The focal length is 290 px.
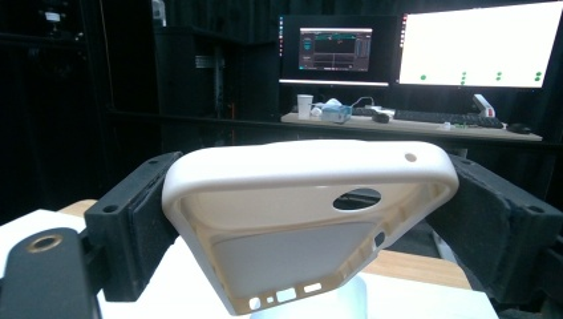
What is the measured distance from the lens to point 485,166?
6.278 feet

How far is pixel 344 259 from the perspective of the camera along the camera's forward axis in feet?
0.513

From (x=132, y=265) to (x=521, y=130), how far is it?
1.403 m

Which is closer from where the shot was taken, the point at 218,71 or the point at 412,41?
the point at 412,41

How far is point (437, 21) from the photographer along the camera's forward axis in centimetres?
133.6

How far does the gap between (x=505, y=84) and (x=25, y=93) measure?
207.8 cm

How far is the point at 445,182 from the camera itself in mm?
76

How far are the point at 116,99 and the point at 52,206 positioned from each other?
59.5 cm

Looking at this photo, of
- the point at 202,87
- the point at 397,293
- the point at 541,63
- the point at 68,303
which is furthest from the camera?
the point at 202,87

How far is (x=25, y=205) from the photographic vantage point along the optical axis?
4.114 feet

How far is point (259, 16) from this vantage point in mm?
2009

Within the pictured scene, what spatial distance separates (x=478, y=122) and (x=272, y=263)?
1.405 m

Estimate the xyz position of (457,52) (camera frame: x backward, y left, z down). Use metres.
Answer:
(-1.335, -0.823, -0.498)

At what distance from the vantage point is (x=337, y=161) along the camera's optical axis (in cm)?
7.1

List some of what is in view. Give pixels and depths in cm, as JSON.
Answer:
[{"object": "phone case", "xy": [312, 213], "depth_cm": 9.5}]

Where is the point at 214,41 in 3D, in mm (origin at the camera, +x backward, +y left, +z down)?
(-1797, 413, -734)

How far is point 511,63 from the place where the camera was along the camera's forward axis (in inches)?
49.12

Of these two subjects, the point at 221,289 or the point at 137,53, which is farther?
the point at 137,53
